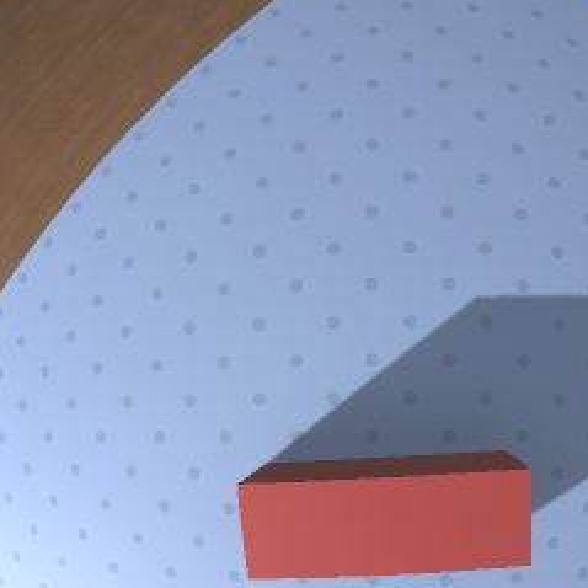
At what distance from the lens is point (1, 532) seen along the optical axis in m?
0.244

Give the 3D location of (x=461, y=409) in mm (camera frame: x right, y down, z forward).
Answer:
(68, 46, 209)

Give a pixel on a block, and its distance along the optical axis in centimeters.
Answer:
[387, 515], 16.7 centimeters

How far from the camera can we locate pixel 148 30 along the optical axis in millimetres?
1195

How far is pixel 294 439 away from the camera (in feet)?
0.724

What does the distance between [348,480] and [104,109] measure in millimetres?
1219

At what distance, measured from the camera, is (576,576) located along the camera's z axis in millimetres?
188

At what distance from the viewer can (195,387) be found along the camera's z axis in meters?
0.232

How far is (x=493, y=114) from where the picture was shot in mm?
226

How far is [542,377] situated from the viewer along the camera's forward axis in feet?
0.673

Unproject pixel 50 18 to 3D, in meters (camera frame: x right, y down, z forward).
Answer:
(-0.674, -0.776, 1.274)

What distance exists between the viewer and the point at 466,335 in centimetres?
21.4
